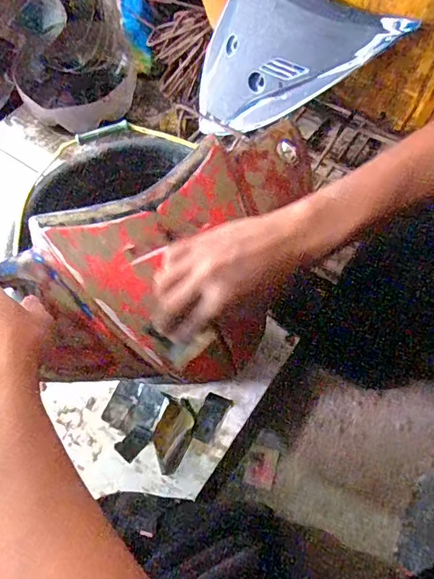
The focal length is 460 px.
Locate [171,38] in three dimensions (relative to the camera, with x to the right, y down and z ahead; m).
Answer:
(-0.092, -0.507, 0.929)

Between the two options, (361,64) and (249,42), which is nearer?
(361,64)

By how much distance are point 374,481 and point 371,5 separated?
0.67m

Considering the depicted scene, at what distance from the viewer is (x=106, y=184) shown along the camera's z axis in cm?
62.6

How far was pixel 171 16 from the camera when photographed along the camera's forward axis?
3.065 ft

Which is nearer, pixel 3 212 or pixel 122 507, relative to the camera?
pixel 122 507

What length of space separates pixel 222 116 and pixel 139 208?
1.256 feet

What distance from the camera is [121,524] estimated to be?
2.014 ft

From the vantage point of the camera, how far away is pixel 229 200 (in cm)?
45.1

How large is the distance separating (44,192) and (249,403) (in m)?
0.44

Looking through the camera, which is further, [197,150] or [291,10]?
[291,10]

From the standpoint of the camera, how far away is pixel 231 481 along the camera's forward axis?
0.70 meters

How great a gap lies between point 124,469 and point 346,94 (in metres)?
0.65

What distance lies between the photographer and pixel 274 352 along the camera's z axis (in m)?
0.77

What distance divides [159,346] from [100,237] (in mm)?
112

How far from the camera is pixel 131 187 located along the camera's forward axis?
63.7 centimetres

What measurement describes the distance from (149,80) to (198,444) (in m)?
0.76

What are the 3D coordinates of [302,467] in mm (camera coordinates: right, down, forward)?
(134, 280, 723)

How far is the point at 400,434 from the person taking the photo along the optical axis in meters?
0.75

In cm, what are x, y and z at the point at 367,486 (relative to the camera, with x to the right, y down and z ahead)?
(23.3, 30.5, 71.3)

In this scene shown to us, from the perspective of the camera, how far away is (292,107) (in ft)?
2.20

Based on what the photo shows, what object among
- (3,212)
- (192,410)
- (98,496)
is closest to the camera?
(98,496)

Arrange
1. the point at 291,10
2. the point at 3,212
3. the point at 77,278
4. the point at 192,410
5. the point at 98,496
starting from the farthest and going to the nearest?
the point at 3,212
the point at 192,410
the point at 98,496
the point at 291,10
the point at 77,278
